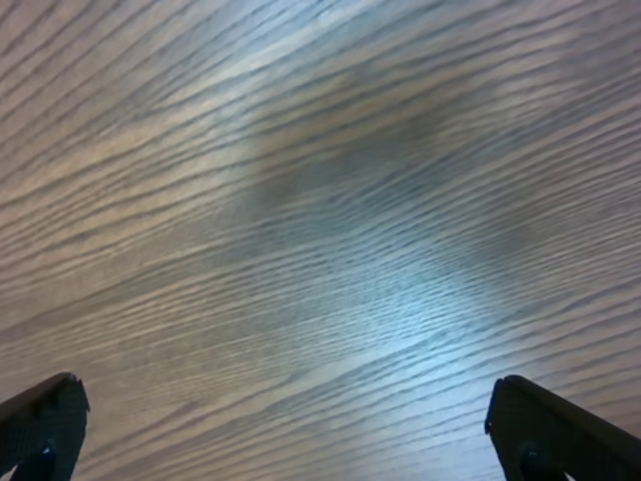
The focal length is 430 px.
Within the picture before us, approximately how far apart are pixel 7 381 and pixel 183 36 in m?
0.258

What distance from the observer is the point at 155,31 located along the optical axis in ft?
0.603

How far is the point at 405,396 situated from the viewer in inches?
9.95

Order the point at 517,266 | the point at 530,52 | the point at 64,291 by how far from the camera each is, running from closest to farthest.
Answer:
1. the point at 530,52
2. the point at 517,266
3. the point at 64,291

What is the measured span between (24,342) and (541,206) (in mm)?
305

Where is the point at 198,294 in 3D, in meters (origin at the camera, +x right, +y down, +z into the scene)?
(-0.068, 0.030, 0.237)

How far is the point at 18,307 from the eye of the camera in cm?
25.1

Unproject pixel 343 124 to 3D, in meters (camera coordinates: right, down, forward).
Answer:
(0.010, -0.052, 0.195)

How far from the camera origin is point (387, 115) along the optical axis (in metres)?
0.192

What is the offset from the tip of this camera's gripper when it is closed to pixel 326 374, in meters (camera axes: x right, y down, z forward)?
(0.011, 0.043, 0.157)

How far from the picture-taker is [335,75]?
0.186 meters

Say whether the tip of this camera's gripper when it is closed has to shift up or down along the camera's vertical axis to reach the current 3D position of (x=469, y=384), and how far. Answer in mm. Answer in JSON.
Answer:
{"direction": "down", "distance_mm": 45}

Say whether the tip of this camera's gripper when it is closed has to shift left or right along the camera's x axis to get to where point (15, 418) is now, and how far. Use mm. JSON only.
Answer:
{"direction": "left", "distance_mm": 43}

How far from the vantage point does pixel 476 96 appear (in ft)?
0.610

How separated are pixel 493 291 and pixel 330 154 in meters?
0.106

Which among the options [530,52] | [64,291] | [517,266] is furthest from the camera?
[64,291]

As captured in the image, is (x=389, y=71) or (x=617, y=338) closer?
(x=389, y=71)

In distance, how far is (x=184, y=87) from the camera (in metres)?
0.193

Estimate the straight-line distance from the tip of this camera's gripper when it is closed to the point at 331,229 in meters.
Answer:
0.128

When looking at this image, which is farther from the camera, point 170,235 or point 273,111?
point 170,235

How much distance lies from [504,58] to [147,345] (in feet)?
0.777

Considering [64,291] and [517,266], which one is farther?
[64,291]

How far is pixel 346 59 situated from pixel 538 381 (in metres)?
0.194

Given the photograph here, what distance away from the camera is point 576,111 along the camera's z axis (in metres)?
0.186

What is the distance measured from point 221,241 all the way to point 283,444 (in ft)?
0.473

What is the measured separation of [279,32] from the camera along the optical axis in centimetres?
18.1

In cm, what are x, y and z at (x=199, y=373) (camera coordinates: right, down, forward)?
(-7.4, 8.1, 25.9)
